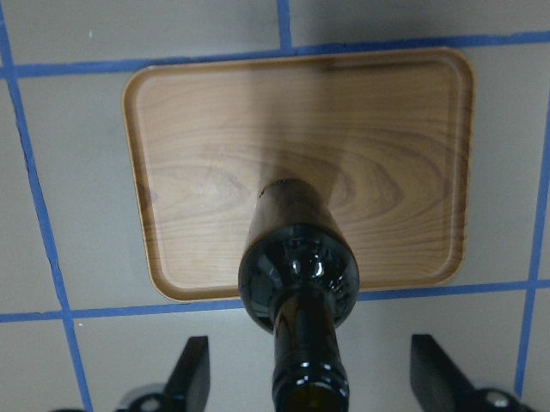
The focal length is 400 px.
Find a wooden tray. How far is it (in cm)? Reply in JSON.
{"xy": [369, 126], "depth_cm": 36.3}
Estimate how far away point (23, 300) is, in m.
0.405
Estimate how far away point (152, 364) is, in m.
0.429
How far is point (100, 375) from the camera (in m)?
0.431
